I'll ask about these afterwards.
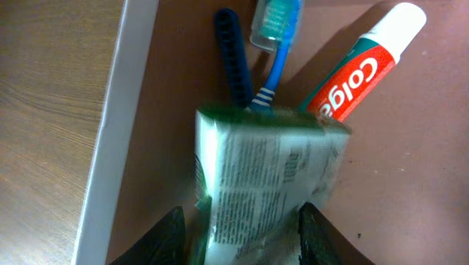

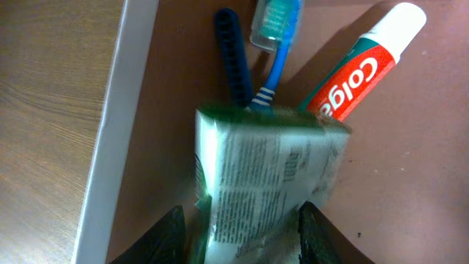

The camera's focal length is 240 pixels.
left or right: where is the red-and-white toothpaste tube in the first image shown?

Right

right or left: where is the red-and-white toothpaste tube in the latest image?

Right

